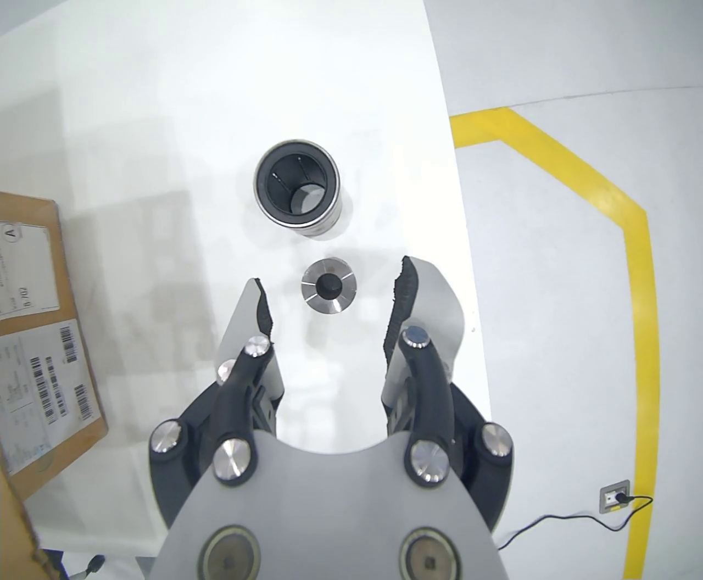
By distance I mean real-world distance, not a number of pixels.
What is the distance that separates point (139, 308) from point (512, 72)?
1.091 m

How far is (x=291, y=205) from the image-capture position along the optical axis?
222 mm

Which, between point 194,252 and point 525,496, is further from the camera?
point 525,496

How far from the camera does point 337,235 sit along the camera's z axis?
0.221 metres

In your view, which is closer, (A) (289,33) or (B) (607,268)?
(A) (289,33)

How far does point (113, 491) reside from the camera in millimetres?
257

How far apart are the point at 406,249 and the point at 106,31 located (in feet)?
1.103

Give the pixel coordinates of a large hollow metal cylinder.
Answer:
[299, 188]

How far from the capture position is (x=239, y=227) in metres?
0.224

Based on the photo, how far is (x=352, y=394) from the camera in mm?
236

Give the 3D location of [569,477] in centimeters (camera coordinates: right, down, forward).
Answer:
(77.3, 66.7, 79.1)

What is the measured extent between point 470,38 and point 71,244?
1.084 meters

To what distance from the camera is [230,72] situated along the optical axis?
21.0 cm

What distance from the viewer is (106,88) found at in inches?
8.44

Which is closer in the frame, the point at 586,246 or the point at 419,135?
the point at 419,135

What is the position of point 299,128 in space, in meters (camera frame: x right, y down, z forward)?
(-0.036, -0.125, 0.213)

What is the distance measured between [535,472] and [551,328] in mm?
488

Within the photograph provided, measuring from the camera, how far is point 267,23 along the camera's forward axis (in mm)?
204

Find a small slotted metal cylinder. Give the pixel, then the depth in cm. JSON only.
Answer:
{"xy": [329, 287], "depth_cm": 18.1}
